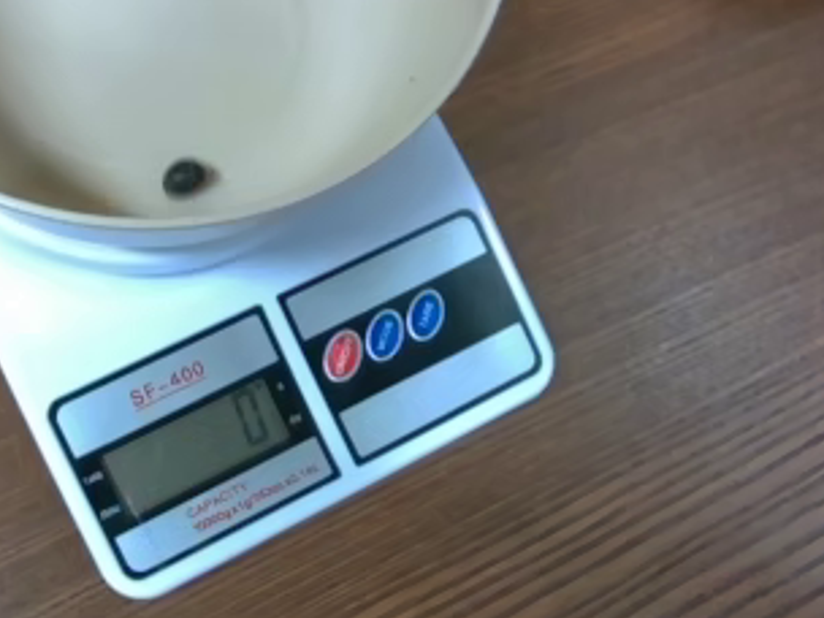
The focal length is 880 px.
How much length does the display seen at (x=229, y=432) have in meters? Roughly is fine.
0.05 m.
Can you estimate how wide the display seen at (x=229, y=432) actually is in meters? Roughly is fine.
0.02 m.
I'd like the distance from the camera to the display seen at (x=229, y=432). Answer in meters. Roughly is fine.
0.25 m.
